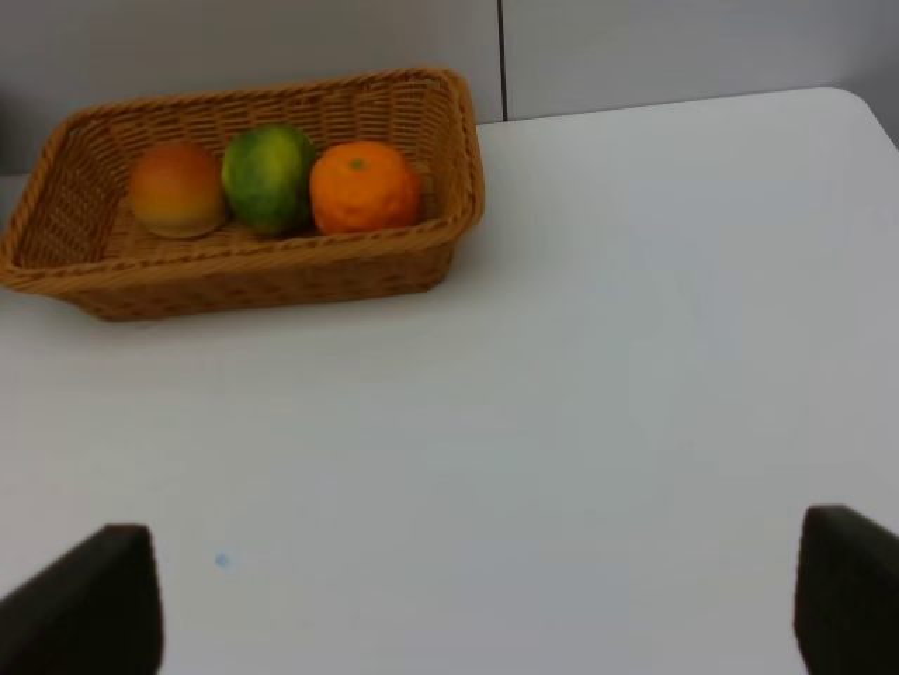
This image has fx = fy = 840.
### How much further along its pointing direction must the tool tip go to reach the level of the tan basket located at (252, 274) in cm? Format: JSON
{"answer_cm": 38.2}

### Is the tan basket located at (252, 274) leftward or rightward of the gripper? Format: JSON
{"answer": "left"}

